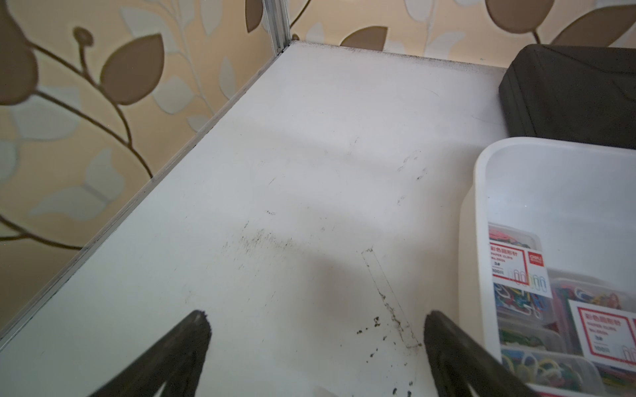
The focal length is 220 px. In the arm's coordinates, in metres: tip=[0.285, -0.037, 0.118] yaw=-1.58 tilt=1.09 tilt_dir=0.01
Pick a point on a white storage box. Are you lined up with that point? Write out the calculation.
White storage box: pixel (555, 189)
Where the gripper would land if it went straight down: (321, 345)
Gap right in the picture ≈ 0.221 m
Gap up in the picture ≈ 0.112 m
Picture right, in the arm's axes = (cos(yaw), sin(yaw)) = (cos(-1.58), sin(-1.58)) = (-0.009, -1.000)
Picture up, in the arm's axes = (-sin(yaw), cos(yaw)) = (1.000, -0.009)
Move = gap right · picture right + gap up · picture up = 0.221 · (-0.009, -1.000) + 0.112 · (1.000, -0.009) = (0.110, -0.222) m
Target = tip + move = (0.285, -0.037) + (0.110, -0.222) = (0.395, -0.259) m
Length of the move = √(0.110² + (-0.222)²) = 0.248 m
Lined up (within 0.02 m)? 0.248 ≥ 0.02, so no
